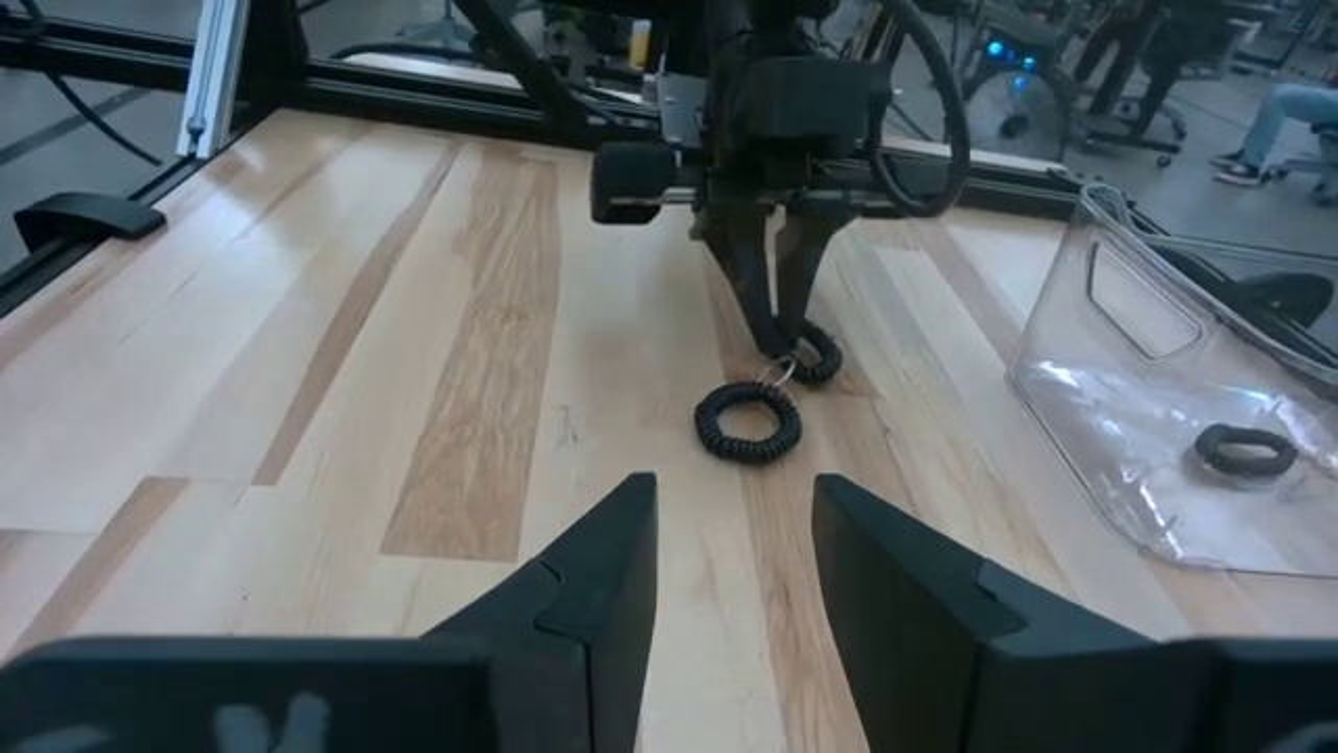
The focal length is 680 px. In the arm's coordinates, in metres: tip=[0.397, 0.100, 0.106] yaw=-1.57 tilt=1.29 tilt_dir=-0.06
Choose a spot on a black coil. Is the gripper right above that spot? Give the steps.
Black coil: at (745, 450)
Where the gripper would land: below the picture
Gap right in the picture ≈ 0.041 m
Gap up in the picture ≈ 0.139 m
Picture right, in the arm's axes = (cos(yaw), sin(yaw)) = (cos(-1.57), sin(-1.57)) = (0.001, -1.000)
Picture up, in the arm's axes = (-sin(yaw), cos(yaw)) = (1.000, 0.001)
Move = gap right * picture right + gap up * picture up = 0.041 * (0.001, -1.000) + 0.139 * (1.000, 0.001) = (0.139, -0.041) m
Target = tip + move = (0.397, 0.100) + (0.139, -0.041) = (0.536, 0.059) m
Distance to move = sqrt(0.139^2 + (-0.041)^2) = 0.145 m
Lined up (within 0.02 m)? 0.145 >= 0.02, so no
